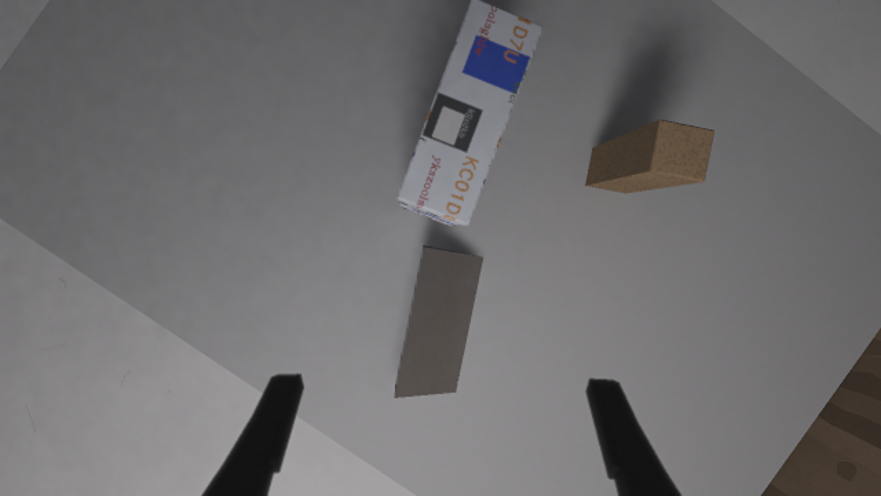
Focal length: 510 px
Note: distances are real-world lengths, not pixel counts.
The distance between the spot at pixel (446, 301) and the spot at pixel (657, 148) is 0.155 m.
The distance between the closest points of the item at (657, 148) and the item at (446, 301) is 0.085 m.
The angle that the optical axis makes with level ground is 86 deg.
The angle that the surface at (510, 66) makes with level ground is 0 deg.
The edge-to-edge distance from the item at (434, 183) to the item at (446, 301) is 0.017 m.
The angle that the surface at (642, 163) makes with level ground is 90 deg.
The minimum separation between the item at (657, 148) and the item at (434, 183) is 0.074 m.
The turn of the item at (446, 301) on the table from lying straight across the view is 79 deg.
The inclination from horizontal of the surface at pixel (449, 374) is 38 deg.
